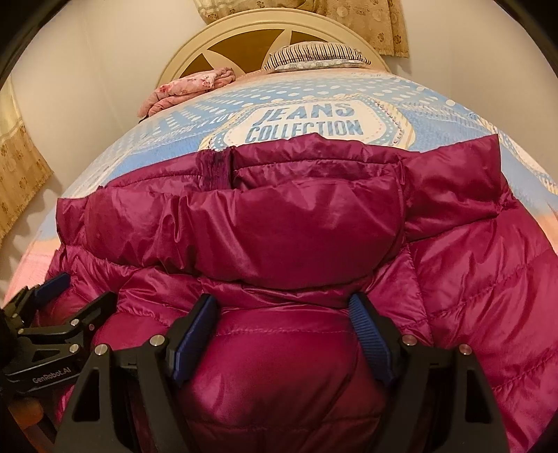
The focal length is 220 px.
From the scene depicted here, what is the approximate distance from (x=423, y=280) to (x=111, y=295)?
0.663ft

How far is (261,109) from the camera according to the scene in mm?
385

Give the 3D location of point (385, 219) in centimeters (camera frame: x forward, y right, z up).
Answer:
(10.0, 5.4, 1.0)

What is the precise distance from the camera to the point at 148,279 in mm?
111

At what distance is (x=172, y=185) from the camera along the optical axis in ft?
0.405

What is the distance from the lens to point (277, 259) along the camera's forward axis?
0.339 ft

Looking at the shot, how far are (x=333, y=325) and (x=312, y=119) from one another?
30.6 centimetres

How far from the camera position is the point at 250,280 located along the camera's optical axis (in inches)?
4.17

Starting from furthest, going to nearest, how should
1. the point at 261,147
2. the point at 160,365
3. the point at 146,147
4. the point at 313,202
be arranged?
the point at 146,147, the point at 261,147, the point at 313,202, the point at 160,365

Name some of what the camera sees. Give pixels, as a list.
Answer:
- shared headboard [275,27]

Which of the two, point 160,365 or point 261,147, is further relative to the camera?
point 261,147

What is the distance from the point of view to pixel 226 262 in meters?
0.105

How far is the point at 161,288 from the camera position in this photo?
10.9cm

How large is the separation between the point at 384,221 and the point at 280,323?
72mm

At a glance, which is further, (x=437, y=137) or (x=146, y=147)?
(x=146, y=147)

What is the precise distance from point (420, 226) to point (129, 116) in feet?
7.633

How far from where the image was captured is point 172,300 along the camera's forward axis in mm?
108

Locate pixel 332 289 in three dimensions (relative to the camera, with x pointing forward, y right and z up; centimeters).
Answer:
(10.5, 2.7, -2.6)
